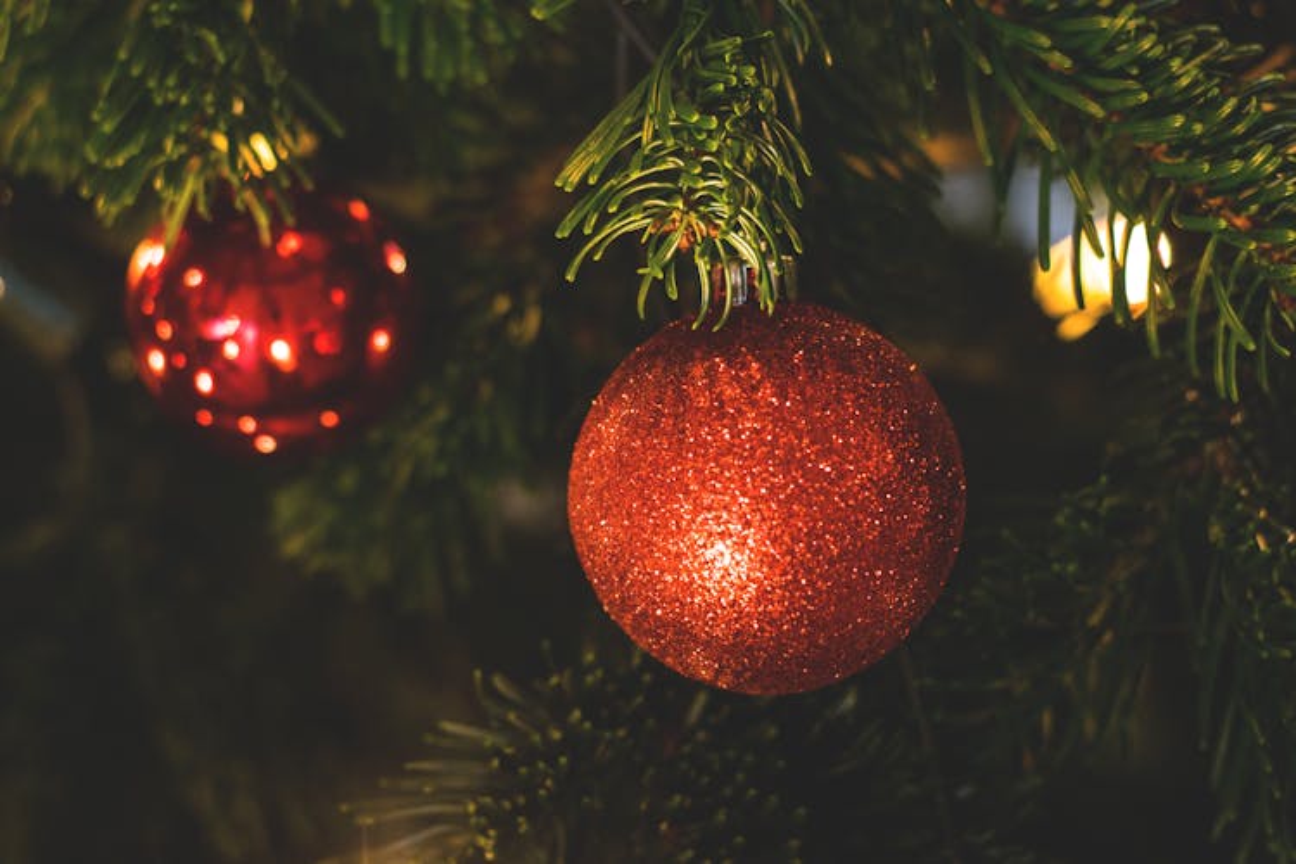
1. What is the depth value of the glittery red bauble seen at (768, 498)? I need it in centimeters. Digits only.
25.5
2. How wide is the glittery red bauble seen at (768, 498), for grasping purposes? I need it in centimeters. Digits only.
6.0
